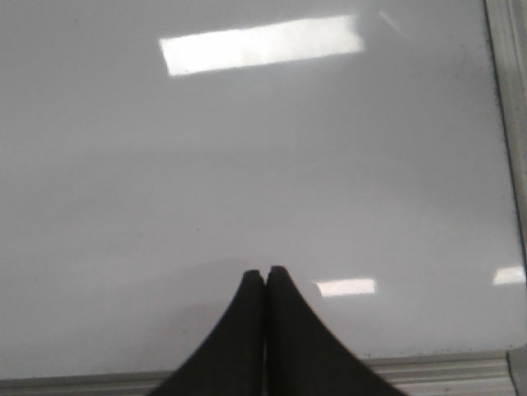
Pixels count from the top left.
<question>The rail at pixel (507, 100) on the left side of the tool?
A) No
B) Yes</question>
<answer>A</answer>
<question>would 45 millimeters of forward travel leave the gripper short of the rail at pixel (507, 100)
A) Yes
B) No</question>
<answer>A</answer>
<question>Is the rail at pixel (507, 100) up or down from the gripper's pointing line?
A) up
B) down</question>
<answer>A</answer>
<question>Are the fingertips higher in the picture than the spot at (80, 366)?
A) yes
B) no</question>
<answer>A</answer>
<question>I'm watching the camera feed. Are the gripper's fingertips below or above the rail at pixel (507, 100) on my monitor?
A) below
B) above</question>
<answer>A</answer>
